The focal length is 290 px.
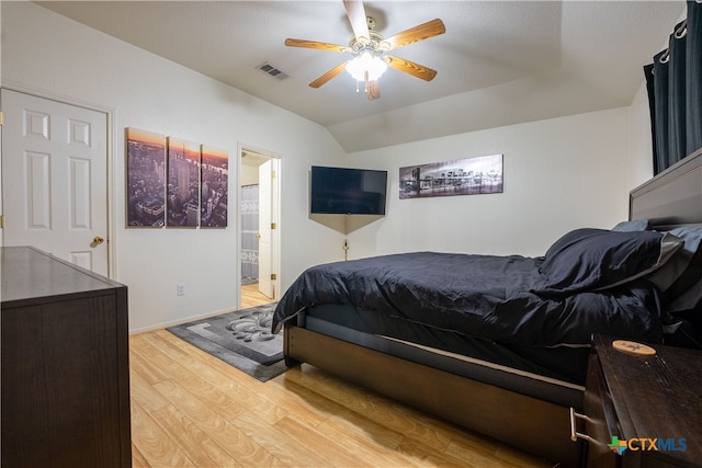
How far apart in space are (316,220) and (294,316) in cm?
270

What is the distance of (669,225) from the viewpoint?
1650 millimetres

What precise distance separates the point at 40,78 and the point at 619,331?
3922mm

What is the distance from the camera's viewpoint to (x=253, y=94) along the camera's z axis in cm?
362

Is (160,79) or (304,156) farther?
(304,156)

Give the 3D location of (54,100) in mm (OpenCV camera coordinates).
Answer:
(-2366, -1067, 2303)

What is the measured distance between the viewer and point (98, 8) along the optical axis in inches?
87.9

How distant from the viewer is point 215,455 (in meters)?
1.35

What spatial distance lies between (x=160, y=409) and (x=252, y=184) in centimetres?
467

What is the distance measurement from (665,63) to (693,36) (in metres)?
0.60

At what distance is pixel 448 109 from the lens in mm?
3695

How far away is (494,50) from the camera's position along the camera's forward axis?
8.58 feet

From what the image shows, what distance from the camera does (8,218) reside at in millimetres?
2119

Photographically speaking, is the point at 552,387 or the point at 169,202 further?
the point at 169,202

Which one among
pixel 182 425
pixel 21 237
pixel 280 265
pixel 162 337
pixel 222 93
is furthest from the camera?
pixel 280 265

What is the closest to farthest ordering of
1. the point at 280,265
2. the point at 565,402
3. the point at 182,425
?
the point at 565,402 < the point at 182,425 < the point at 280,265

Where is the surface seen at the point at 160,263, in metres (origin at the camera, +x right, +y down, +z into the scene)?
(-1.92, 0.30, 2.92)

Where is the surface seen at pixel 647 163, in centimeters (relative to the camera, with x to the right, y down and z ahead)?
(262, -62, 255)

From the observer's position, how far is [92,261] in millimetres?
2510

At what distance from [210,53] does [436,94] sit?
2495mm

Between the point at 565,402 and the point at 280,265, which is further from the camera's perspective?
the point at 280,265

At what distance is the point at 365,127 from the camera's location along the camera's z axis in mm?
4445

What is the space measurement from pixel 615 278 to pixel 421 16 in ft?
7.28
